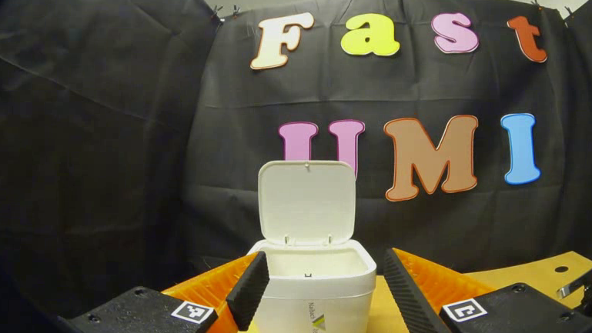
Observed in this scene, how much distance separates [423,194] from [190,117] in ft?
3.102

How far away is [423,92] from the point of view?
718 millimetres

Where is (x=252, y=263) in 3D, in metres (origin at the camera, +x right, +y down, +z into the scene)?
(-0.028, 0.068, 0.138)

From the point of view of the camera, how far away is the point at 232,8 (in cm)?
104.1

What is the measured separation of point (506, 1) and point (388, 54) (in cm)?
72.7

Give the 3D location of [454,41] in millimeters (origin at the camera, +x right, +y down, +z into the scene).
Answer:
(589, -519, 656)

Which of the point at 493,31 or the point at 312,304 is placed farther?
the point at 493,31

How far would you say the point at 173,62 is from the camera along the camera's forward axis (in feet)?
2.461

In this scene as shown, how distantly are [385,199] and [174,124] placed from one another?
0.811m

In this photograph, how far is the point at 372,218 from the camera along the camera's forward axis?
31.06 inches

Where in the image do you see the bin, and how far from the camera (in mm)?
(315,310), 307 mm

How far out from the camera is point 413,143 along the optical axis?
733 mm

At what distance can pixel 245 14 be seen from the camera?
98.7cm

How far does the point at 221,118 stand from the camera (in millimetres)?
953

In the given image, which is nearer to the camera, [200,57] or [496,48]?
[496,48]

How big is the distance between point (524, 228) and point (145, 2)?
5.227 ft

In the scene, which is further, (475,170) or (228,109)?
(228,109)

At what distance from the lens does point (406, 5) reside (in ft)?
2.402
